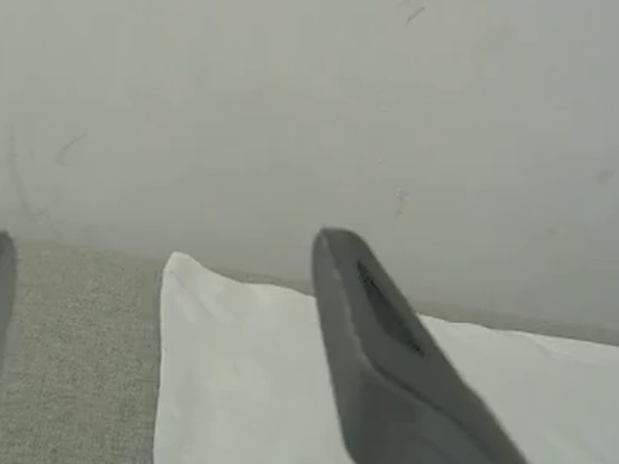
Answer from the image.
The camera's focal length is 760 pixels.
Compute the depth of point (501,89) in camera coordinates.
504 millimetres
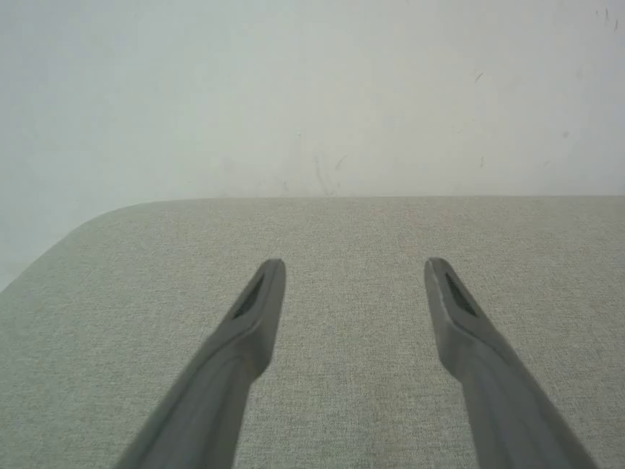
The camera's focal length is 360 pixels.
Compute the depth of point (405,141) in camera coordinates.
542 millimetres
